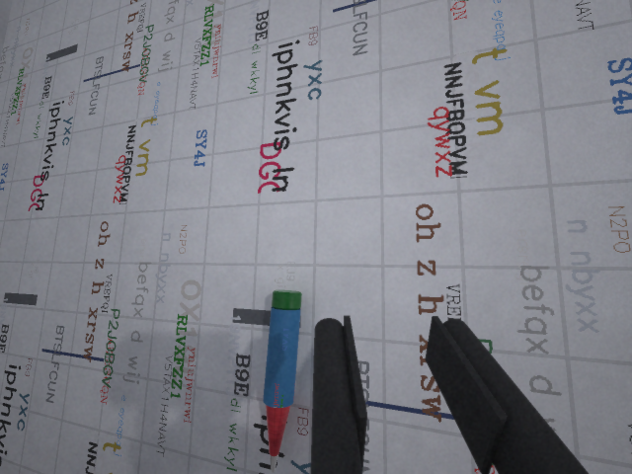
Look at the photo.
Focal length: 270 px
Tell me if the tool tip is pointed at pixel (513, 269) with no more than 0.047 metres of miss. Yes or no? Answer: No
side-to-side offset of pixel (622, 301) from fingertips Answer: 0.123 metres right.
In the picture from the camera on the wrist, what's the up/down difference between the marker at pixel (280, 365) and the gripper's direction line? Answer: Jog 0.060 metres down.
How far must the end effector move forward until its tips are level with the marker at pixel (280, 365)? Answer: The marker at pixel (280, 365): 0.049 metres.
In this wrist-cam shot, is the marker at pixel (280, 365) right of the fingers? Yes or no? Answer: No
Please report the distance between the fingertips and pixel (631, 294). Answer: 0.132 metres.
